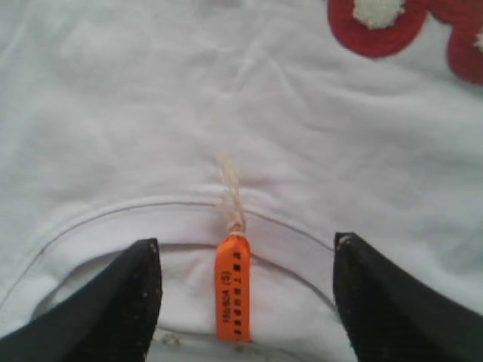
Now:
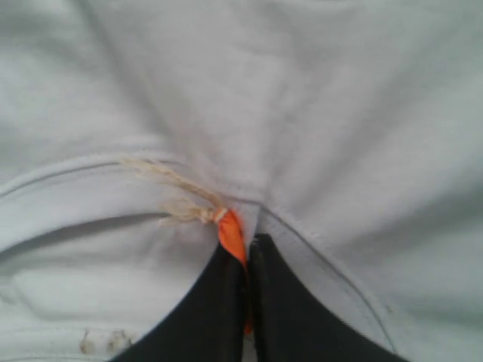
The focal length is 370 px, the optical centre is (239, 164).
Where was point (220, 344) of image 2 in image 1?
on the gripper
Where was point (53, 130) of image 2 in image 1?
[131, 163]
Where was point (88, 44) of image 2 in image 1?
[162, 105]
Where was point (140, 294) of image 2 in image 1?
[179, 292]
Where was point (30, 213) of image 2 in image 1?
[106, 222]
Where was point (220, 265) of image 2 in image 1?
on the gripper
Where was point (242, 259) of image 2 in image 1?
on the gripper
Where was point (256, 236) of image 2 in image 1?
on the gripper
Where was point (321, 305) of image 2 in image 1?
on the gripper
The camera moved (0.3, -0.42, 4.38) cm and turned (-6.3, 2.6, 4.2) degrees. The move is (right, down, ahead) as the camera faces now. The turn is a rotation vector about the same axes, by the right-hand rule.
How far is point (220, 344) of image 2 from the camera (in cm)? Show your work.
In image 1: it moves with the camera, so can't triangulate
Depth by eye ≈ 6.3 cm
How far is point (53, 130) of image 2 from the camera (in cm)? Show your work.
In image 1: (131, 163)
Lens distortion: small
Corrected for the turn = (131, 163) rotated by (6.3, -2.6, -4.2) degrees = (111, 131)
Disparity in x = 111 - 53 = 58 px
Pixels from centre = 111 - 239 = -128 px
Depth = (focal length × move right - pixels from centre × move ahead) / disparity = (370 × 0.3 - (-128) × 4.38) / 58 = (111 - (-560.64)) / 58 = 671.64 / 58 = 11.6 cm
